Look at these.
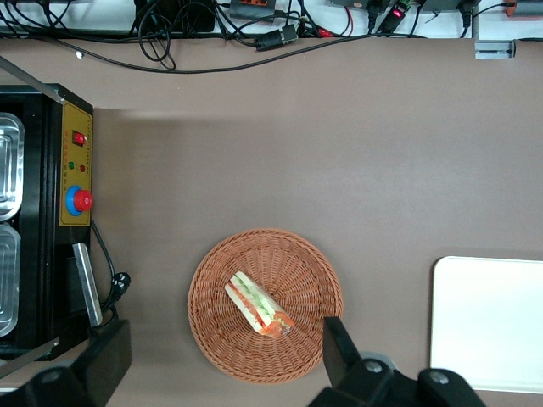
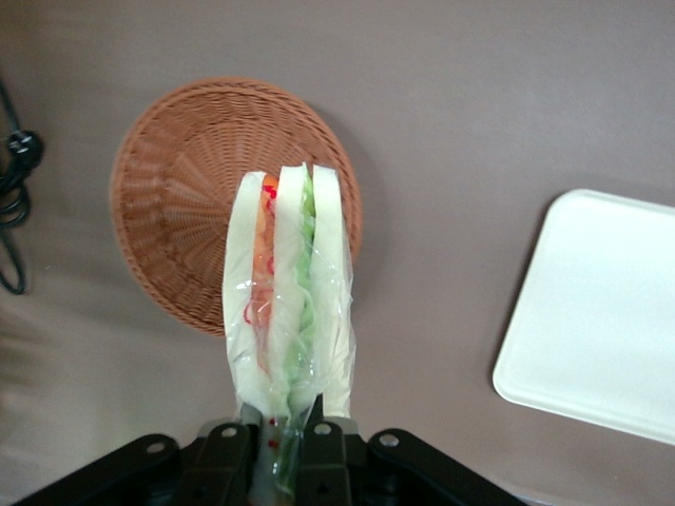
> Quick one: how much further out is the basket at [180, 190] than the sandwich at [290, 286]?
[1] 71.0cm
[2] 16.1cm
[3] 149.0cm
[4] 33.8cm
[4]
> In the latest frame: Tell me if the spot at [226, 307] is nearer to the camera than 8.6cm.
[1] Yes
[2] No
[2]
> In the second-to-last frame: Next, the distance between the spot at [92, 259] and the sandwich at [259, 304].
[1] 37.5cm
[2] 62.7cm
[1]
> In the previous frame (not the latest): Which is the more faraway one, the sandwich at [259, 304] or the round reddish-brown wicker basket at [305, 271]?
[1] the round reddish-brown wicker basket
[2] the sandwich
[1]
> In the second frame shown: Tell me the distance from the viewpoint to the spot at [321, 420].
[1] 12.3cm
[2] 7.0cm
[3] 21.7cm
[1]
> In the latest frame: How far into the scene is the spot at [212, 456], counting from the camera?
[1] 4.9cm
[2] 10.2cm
[2]
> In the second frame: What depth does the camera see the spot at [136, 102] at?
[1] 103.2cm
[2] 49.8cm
[2]
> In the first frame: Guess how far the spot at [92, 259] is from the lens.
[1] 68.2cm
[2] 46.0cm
[1]
